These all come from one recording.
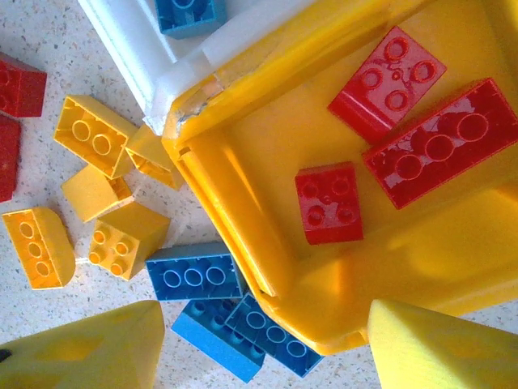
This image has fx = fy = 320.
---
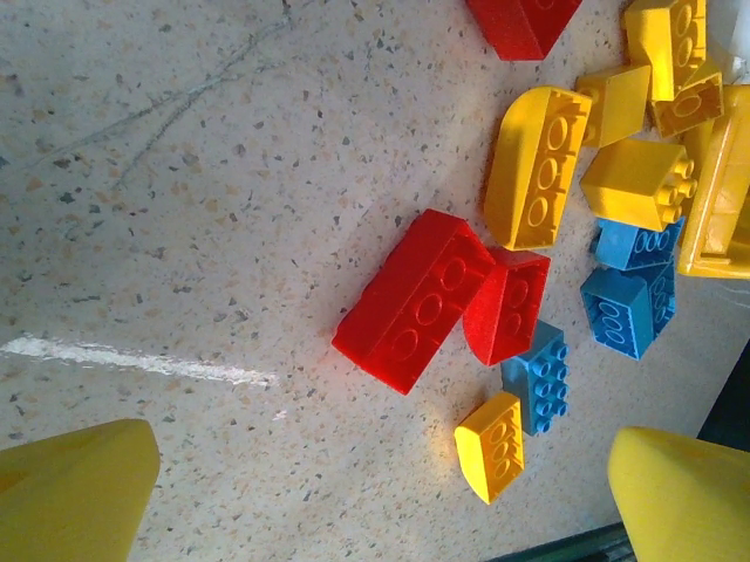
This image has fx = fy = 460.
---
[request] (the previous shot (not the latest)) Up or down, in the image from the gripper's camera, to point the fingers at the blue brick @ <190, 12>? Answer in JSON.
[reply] {"value": "up"}
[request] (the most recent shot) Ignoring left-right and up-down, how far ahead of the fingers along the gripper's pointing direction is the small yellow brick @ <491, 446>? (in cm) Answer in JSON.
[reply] {"value_cm": 11}
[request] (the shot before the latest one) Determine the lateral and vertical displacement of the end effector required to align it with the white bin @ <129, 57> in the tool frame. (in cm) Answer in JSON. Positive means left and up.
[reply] {"left_cm": 7, "up_cm": 7}
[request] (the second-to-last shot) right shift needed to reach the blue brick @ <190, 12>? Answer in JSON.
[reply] {"value": false}
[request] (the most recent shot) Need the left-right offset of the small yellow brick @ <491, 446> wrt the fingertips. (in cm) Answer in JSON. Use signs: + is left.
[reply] {"left_cm": -6}
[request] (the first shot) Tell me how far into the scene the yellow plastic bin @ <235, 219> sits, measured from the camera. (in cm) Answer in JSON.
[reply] {"value_cm": 17}
